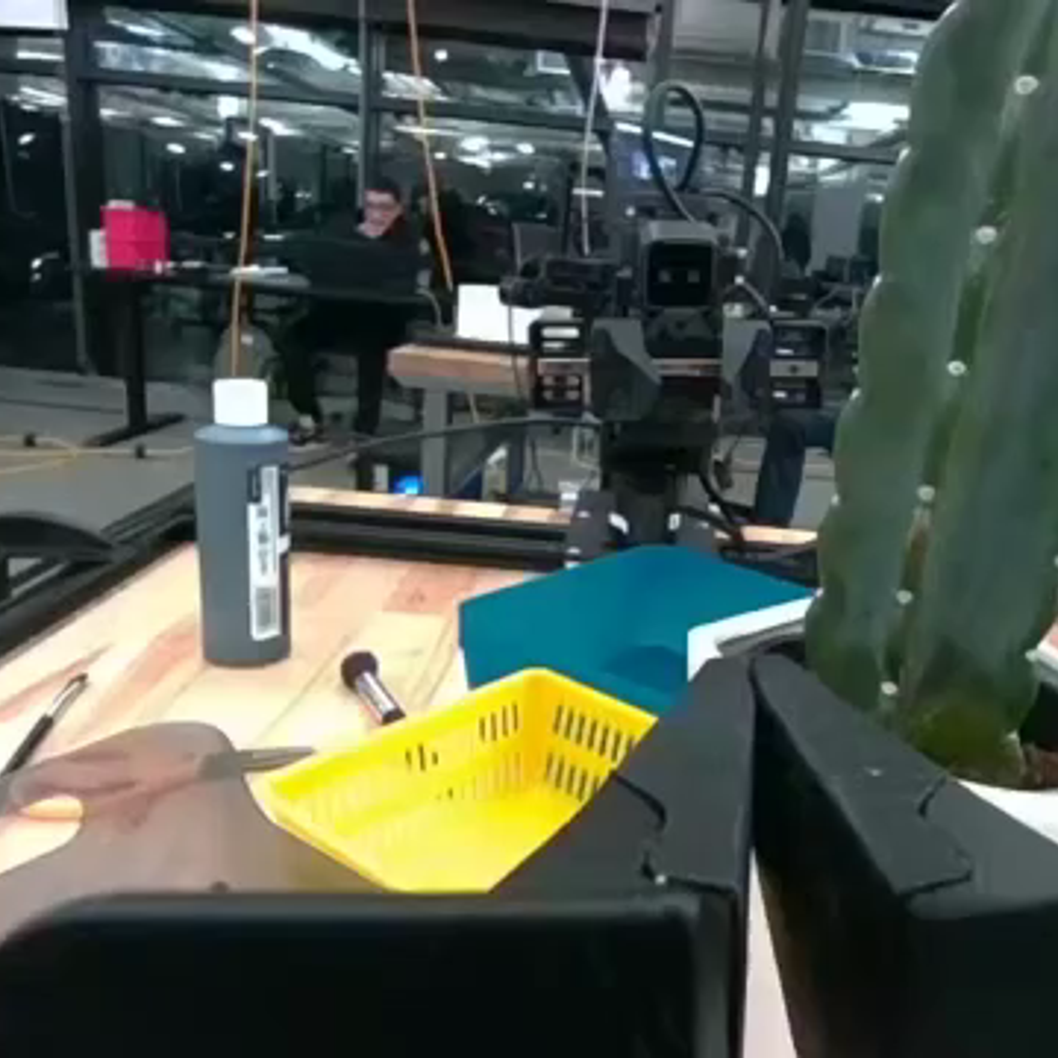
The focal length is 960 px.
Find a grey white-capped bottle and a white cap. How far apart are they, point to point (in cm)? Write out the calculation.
Grey white-capped bottle: at (242, 483), depth ≈ 53.3 cm
White cap: at (242, 401), depth ≈ 53.3 cm
Gap in the image plane ≈ 4.6 cm
Depth gap = 53.3 - 53.3 = 0.0 cm
Total distance = √(gap in the image plane² + depth gap²) = √(4.6² + 0.0²) = 4.6 cm
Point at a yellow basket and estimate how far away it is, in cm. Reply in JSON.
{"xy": [433, 806], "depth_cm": 41.1}
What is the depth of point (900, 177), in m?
0.244
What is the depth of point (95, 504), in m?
3.543
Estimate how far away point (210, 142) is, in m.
4.593
